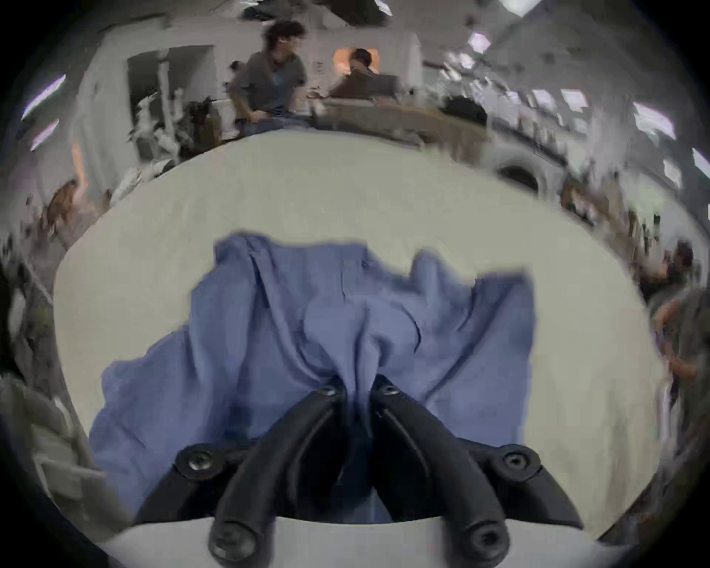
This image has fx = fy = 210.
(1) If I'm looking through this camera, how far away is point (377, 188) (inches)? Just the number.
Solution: 12.0
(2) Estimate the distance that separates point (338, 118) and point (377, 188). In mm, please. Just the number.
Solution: 1159
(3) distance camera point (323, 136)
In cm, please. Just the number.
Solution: 61.1
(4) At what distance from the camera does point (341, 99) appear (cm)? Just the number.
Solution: 76.3
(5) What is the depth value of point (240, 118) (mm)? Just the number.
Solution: 945
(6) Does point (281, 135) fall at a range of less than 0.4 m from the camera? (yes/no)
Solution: No
